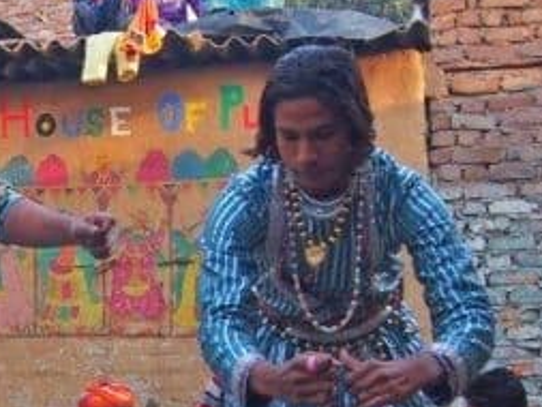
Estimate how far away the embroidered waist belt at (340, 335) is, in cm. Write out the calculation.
Endpoints: (258, 309), (401, 310)
Real size: about 29.6 cm
Size in pixels = sqrt((401 - 258)^2 + (310 - 309)^2) = 143 px
Focal length: about 1630 px
Depth = focal length * real size / size in pixels = 1630 * 29.6 / 143 = 337.4 cm
